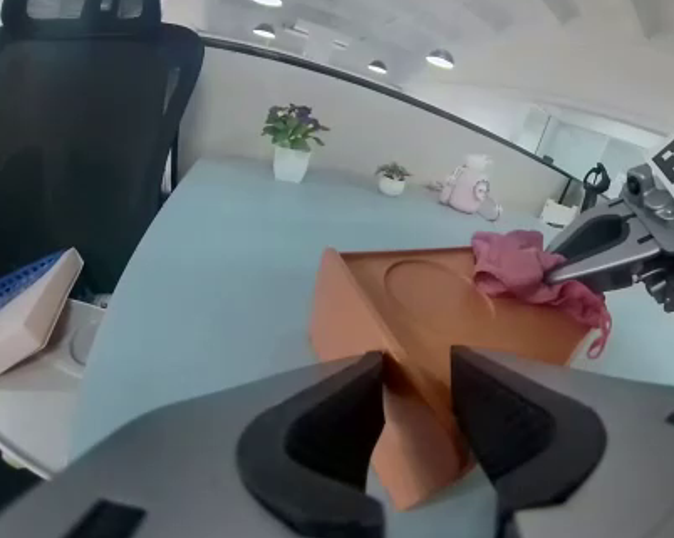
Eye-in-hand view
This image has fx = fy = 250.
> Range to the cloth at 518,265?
About 178 mm
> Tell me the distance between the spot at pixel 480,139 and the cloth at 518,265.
About 762 mm
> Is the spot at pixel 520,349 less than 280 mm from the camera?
Yes
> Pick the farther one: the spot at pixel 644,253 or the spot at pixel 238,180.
The spot at pixel 238,180
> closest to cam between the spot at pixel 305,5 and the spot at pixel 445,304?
The spot at pixel 445,304
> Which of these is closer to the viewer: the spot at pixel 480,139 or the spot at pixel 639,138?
The spot at pixel 480,139
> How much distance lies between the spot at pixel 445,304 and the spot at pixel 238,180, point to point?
About 435 mm
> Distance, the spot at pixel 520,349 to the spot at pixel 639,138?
About 5070 mm
